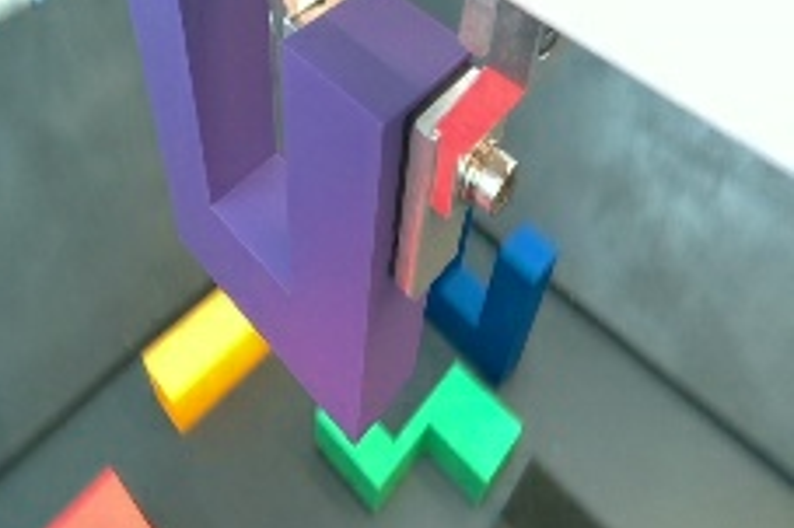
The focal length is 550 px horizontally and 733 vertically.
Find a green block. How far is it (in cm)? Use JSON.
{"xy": [463, 424], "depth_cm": 38.8}
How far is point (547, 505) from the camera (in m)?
0.362
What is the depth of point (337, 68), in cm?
11.9
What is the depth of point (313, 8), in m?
0.136
